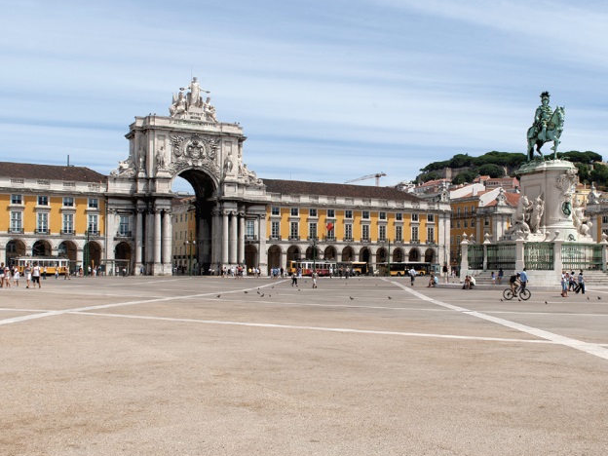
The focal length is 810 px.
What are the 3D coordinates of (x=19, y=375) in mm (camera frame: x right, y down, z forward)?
(-3862, 2002, 11105)

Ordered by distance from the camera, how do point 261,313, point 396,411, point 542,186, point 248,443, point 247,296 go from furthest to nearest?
point 542,186 > point 247,296 > point 261,313 > point 396,411 > point 248,443

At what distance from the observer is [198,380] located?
10719mm

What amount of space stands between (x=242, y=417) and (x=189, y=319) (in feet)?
42.9

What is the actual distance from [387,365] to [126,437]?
17.5 feet

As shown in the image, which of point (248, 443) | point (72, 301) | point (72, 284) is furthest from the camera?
point (72, 284)

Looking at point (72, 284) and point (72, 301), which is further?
point (72, 284)

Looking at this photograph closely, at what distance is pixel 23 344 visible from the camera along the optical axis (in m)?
14.7

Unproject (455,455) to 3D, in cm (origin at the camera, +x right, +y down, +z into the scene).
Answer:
(129, 194, 685)

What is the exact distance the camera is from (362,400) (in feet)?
30.3

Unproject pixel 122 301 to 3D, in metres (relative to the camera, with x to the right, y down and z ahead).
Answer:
(-6.70, 2.72, 30.08)

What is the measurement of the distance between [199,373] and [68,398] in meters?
2.25

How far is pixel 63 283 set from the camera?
56898mm

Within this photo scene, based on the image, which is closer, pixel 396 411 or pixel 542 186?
pixel 396 411

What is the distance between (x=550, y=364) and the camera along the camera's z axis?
39.8 ft

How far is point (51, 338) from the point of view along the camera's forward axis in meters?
15.8

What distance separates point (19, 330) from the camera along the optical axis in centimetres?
1735

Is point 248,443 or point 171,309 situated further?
point 171,309

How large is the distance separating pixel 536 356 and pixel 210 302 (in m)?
18.7

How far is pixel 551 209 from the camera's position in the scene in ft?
146

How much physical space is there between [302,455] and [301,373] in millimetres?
4427

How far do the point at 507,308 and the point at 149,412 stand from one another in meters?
19.7

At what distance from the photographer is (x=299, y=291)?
4307cm
